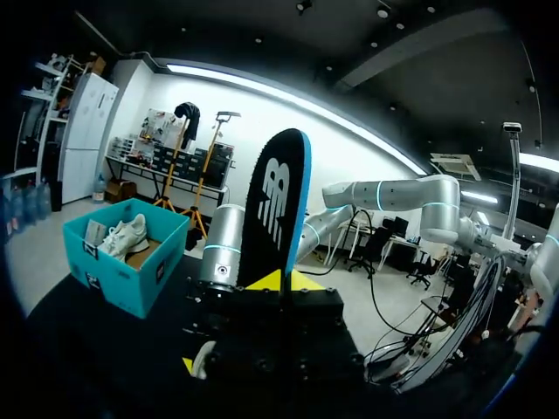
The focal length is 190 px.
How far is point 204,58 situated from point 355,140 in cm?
320.8

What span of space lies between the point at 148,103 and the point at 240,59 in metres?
1.85

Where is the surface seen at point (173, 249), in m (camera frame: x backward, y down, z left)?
(-0.487, 0.135, 0.341)

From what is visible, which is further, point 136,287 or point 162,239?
point 162,239

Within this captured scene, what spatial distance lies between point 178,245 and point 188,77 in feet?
11.08

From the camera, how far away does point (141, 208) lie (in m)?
0.58

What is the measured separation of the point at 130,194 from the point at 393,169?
540.7cm

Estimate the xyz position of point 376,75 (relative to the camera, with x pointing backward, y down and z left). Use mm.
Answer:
(-2118, -2088, -1484)

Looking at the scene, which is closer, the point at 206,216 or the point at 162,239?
the point at 162,239

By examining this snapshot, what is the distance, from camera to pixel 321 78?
8.530ft

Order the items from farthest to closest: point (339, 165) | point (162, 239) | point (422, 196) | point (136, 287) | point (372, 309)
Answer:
point (339, 165), point (372, 309), point (162, 239), point (422, 196), point (136, 287)

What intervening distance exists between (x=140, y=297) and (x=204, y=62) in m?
3.40

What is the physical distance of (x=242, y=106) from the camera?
275.2 centimetres

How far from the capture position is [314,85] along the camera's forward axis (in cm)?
261.5

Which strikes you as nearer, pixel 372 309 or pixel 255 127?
pixel 372 309

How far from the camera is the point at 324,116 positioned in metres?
2.97

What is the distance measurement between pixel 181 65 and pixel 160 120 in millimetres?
1048

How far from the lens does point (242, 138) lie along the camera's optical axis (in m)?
2.85

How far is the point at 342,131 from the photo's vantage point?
10.521ft

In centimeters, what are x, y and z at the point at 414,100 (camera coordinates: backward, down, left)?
(-214.9, -178.8, -223.1)

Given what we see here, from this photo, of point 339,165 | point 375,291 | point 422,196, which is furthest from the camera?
point 339,165

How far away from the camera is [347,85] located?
251.1cm

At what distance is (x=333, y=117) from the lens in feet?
9.39
